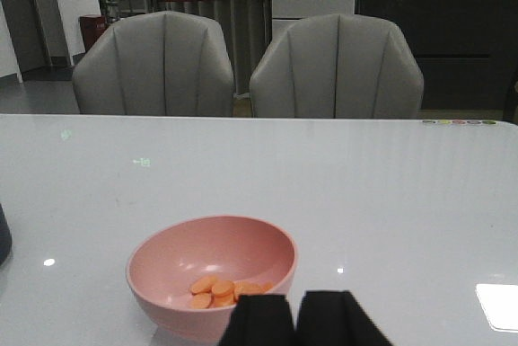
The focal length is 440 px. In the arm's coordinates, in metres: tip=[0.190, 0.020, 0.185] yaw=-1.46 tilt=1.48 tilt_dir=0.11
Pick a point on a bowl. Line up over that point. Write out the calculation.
Bowl: at (234, 247)
Going straight down, the gripper lands at: (296, 326)
Gap right in the picture ≈ -0.061 m
Gap up in the picture ≈ 0.273 m
Picture right, in the arm's axes = (cos(yaw), sin(yaw)) = (cos(-1.46), sin(-1.46)) = (0.111, -0.994)
Picture up, in the arm's axes = (-sin(yaw), cos(yaw)) = (0.994, 0.111)
Move = gap right × picture right + gap up × picture up = -0.061 × (0.111, -0.994) + 0.273 × (0.994, 0.111) = (0.265, 0.091) m
New position = tip + move = (0.190, 0.020) + (0.265, 0.091) = (0.455, 0.111) m
Length of the move = √(0.265² + 0.091²) = 0.280 m
Lined up before moving (within 0.02 m)? 0.280 ≥ 0.02, so no
